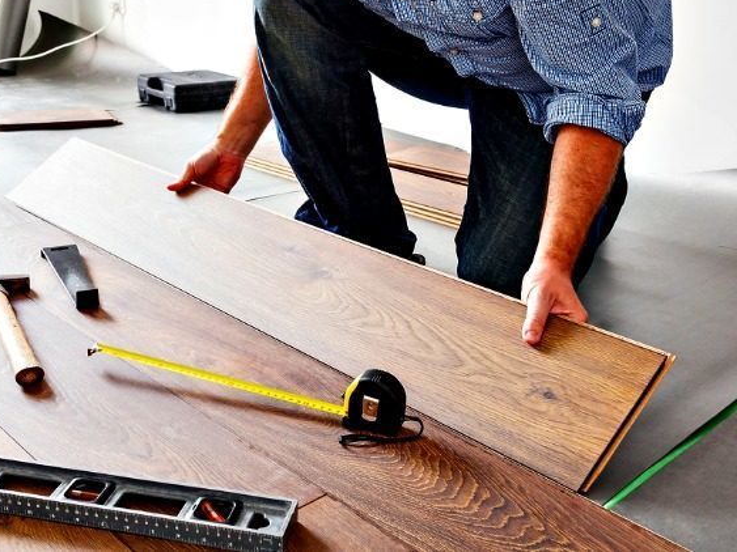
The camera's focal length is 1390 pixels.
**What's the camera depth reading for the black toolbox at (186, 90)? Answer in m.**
~3.53 m

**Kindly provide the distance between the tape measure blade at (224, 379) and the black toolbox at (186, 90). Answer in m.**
~1.90 m

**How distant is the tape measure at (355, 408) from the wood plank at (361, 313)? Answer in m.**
~0.20 m

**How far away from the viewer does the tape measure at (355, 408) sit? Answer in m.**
~1.66 m

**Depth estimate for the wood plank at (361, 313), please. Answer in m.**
~1.83 m

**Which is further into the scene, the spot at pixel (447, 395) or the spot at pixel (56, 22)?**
the spot at pixel (56, 22)

